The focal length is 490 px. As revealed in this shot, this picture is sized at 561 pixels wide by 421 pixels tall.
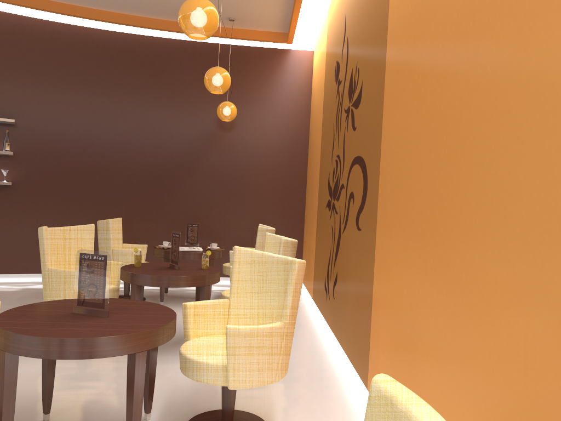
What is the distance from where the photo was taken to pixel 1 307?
539 centimetres

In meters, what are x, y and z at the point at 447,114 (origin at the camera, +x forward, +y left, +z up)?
(2.11, -0.73, 0.41)

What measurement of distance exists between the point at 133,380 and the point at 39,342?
45 centimetres

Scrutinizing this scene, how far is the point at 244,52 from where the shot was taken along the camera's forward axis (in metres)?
7.73

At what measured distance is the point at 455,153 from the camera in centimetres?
200

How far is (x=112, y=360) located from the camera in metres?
3.83

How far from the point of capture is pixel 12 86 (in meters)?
6.91

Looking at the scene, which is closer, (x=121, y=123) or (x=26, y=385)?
(x=26, y=385)

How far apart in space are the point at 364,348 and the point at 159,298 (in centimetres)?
365

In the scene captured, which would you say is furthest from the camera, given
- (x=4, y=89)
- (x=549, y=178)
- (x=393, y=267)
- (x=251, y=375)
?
(x=4, y=89)

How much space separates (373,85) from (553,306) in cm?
251

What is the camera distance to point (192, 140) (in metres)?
7.66

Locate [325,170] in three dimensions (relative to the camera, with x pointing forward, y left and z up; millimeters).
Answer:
(5804, -533, 481)

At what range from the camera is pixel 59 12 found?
22.7 ft

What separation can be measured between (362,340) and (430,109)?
5.88 ft

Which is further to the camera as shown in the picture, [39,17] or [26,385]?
[39,17]

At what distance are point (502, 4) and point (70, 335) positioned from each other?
215 centimetres

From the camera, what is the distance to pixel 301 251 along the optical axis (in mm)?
7840

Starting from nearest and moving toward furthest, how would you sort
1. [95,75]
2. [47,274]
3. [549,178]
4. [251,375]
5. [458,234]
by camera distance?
[549,178], [458,234], [251,375], [47,274], [95,75]

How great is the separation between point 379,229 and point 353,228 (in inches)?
33.5

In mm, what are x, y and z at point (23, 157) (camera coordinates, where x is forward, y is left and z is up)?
(6993, 3702, 761)

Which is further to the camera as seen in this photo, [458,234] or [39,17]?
[39,17]

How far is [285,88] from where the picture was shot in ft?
25.6
